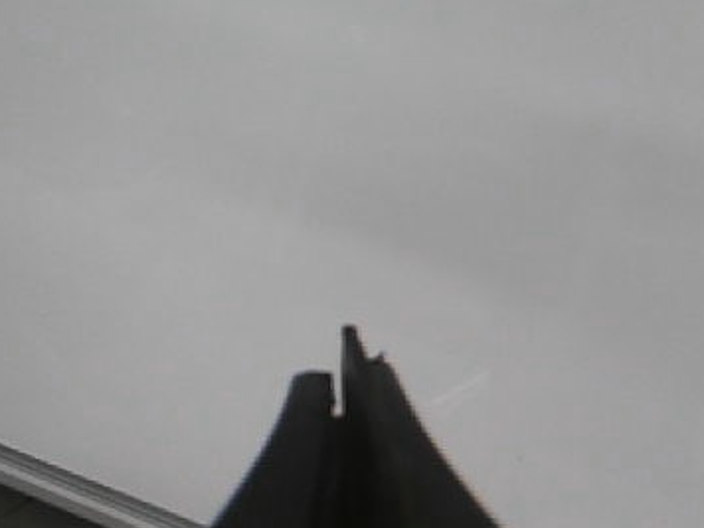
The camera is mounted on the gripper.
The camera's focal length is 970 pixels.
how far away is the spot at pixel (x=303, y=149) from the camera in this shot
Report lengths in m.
0.331 m

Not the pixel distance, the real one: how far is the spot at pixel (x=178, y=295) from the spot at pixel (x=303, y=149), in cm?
8.0 cm

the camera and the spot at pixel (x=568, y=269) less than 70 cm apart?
yes

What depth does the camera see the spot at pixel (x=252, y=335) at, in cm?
36.5 cm

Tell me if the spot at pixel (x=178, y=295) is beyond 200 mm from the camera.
yes

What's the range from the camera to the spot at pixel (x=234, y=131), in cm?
33.7 cm

